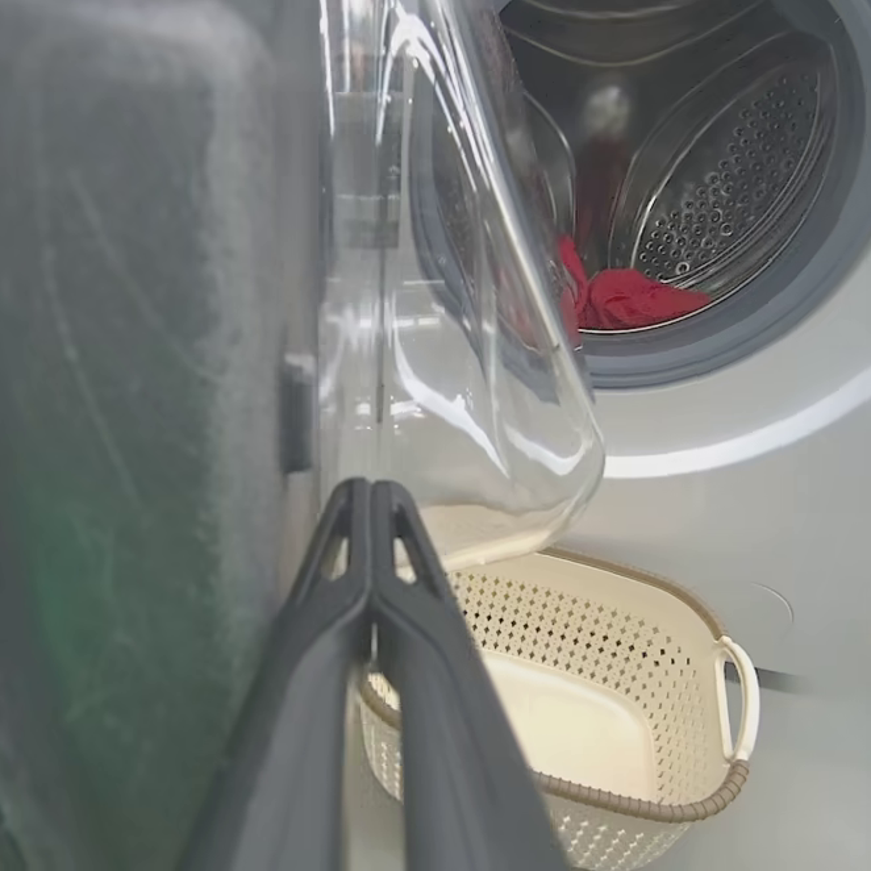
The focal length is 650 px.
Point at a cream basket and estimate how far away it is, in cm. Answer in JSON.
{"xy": [608, 649], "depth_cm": 54.1}
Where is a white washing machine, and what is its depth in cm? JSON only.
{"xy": [854, 105], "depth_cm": 36.9}
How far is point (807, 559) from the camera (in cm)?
50.5
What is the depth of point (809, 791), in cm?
56.2
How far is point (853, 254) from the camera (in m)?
0.40
